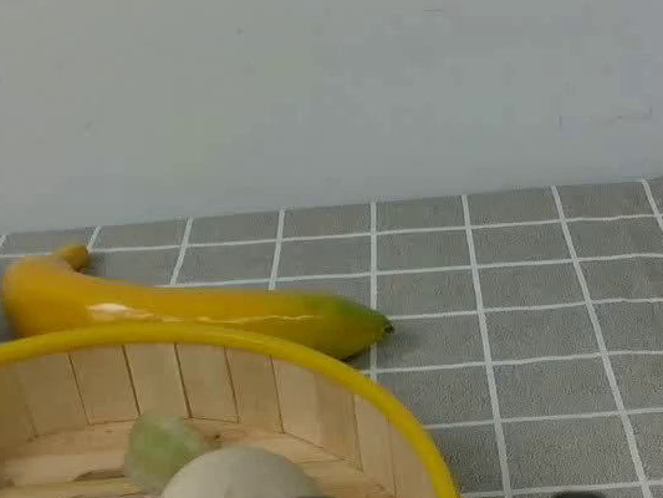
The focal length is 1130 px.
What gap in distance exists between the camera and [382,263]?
540mm

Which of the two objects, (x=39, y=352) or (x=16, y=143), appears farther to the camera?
(x=16, y=143)

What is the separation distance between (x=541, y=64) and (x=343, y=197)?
12.4 centimetres

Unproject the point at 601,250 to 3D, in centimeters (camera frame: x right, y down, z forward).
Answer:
(12.8, 0.1, 52.6)

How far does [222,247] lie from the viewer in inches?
22.60

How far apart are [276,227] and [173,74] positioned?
0.301 feet

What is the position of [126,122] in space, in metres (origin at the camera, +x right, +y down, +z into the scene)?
(-0.103, -0.064, 0.581)

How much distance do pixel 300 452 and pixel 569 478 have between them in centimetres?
9.6

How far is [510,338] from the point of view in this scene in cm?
47.4

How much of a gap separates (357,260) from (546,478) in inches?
7.14

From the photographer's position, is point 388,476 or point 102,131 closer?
point 388,476

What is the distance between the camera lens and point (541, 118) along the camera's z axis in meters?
0.576

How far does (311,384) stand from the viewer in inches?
14.61

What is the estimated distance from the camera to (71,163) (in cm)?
59.4

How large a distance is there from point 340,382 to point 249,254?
213mm

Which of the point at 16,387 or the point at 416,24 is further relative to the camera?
the point at 416,24

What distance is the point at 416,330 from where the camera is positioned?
1.596ft

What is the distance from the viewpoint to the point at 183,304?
18.38 inches

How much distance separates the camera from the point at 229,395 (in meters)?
0.394

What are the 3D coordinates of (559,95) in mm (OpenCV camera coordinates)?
(115, -78, 568)

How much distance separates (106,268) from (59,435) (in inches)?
6.62
